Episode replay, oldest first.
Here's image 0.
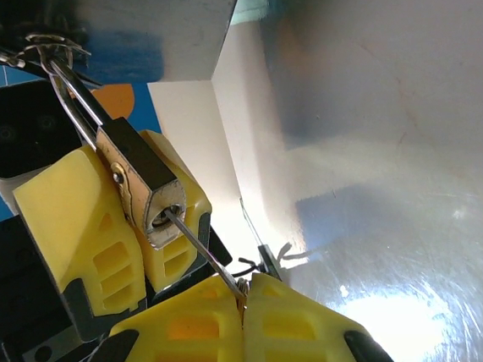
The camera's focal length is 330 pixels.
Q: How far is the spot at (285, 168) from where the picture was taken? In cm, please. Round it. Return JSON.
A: {"answer_cm": 24}
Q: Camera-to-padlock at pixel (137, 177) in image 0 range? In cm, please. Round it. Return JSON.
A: {"answer_cm": 8}
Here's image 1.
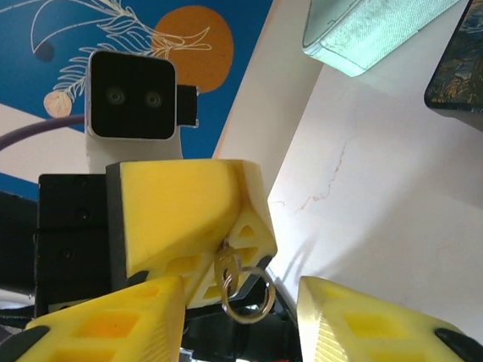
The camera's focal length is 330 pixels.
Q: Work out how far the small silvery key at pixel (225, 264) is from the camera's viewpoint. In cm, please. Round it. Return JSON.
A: {"answer_cm": 10}
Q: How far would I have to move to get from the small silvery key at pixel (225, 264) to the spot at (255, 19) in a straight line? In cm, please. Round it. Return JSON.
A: {"answer_cm": 64}
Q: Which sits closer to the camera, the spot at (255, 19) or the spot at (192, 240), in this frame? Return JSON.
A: {"answer": "spot at (192, 240)"}
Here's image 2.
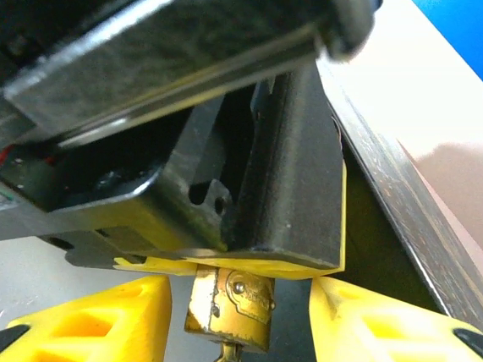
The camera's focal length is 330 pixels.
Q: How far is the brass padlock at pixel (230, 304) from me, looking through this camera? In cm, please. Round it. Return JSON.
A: {"answer_cm": 8}
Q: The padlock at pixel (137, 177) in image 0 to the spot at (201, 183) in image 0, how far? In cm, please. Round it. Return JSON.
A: {"answer_cm": 66}
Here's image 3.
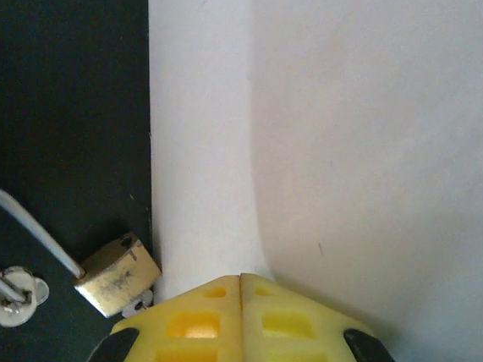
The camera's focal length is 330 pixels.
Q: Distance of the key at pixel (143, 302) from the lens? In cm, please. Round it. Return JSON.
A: {"answer_cm": 15}
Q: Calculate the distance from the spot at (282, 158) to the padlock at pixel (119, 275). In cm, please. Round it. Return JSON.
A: {"answer_cm": 9}
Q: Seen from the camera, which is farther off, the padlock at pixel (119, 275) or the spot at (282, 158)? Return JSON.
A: {"answer": "padlock at pixel (119, 275)"}
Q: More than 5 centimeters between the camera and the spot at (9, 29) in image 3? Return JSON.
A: {"answer": true}
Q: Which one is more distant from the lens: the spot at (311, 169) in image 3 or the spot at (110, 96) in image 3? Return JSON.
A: {"answer": "spot at (110, 96) in image 3"}
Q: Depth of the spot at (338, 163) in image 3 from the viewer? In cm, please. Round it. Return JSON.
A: {"answer_cm": 7}
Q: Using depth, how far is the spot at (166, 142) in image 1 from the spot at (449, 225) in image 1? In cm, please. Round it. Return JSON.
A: {"answer_cm": 25}
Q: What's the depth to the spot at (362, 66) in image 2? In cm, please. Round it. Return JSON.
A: {"answer_cm": 54}
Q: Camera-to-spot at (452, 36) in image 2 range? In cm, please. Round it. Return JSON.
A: {"answer_cm": 46}
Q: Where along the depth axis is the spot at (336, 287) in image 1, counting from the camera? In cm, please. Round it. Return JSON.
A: {"answer_cm": 8}
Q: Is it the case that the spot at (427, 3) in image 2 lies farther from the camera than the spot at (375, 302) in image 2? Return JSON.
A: {"answer": true}
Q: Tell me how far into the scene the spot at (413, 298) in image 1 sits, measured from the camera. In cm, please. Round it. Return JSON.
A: {"answer_cm": 29}
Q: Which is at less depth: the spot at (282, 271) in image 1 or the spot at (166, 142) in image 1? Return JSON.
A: {"answer": "spot at (166, 142) in image 1"}
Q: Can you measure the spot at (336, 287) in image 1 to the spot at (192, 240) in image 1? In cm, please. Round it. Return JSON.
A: {"answer_cm": 4}
